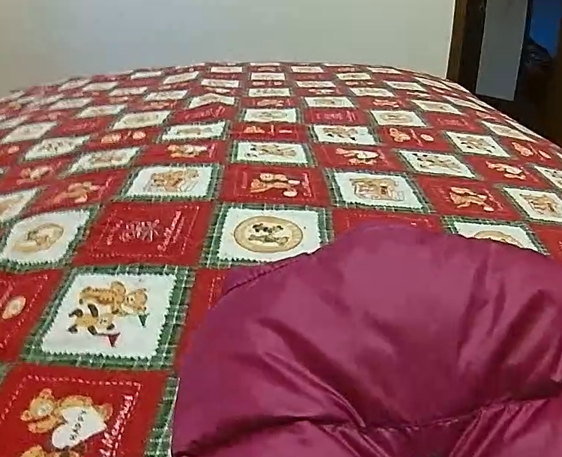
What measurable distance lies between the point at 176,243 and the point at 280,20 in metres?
1.844

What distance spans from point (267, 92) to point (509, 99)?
3.735m

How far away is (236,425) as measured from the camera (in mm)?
105

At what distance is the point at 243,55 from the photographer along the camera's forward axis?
77.12 inches

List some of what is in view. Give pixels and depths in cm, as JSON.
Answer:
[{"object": "magenta puffer jacket", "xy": [375, 366], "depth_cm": 11.3}]

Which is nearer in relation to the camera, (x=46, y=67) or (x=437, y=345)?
(x=437, y=345)

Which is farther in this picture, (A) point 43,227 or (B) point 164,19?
(B) point 164,19

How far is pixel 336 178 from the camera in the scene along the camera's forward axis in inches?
17.60

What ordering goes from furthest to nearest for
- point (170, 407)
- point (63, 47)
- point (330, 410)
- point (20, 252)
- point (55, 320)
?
1. point (63, 47)
2. point (20, 252)
3. point (55, 320)
4. point (170, 407)
5. point (330, 410)

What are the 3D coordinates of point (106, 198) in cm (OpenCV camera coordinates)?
(-15.6, -3.2, 39.6)

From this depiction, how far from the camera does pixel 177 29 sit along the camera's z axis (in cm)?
186.1

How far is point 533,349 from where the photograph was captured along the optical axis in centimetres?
11.4

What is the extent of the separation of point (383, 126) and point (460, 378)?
565 mm

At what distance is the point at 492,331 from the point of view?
0.381 feet

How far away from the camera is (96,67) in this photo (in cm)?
186.7

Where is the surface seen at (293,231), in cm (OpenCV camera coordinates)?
(0.9, 0.2, 35.4)

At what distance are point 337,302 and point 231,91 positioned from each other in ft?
2.574

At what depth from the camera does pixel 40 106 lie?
0.834 metres
